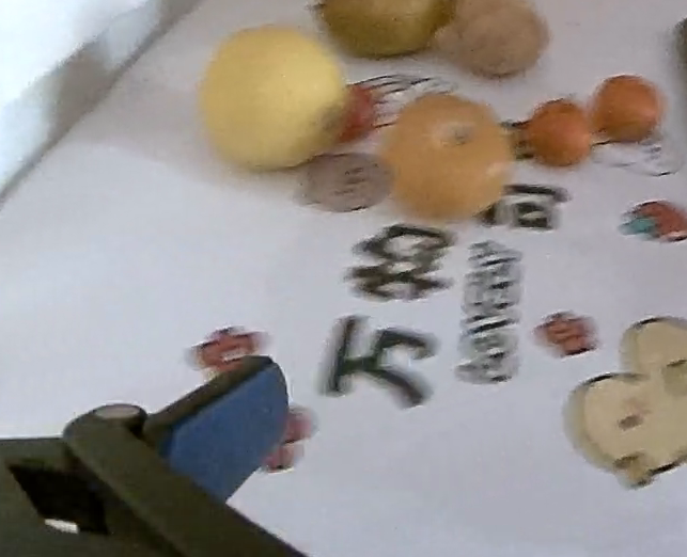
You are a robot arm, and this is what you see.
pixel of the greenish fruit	(386,4)
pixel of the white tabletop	(127,287)
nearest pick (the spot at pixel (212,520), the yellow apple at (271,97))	the spot at pixel (212,520)
